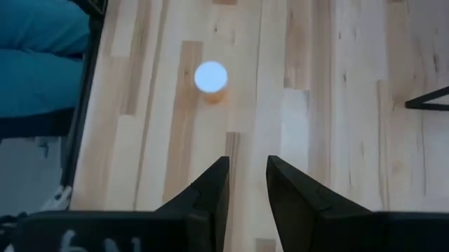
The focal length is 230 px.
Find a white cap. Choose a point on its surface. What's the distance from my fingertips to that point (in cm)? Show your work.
Where the fingertips would meet: pixel (248, 166), depth ≈ 10.9 cm
White cap: pixel (211, 73), depth ≈ 31.3 cm
Forward = object depth - fingertip depth = 31.3 - 10.9 = 20.4 cm
Right of the fingertips ≈ -3.1 cm
Down from the fingertips ≈ -9.2 cm
Straight-line distance = √(forward² + right² + down²) = √(20.4² + (-3.1)² + (-9.2)²) = 22.6 cm
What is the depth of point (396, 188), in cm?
35.0
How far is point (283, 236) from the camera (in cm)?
8.3
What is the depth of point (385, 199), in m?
0.347
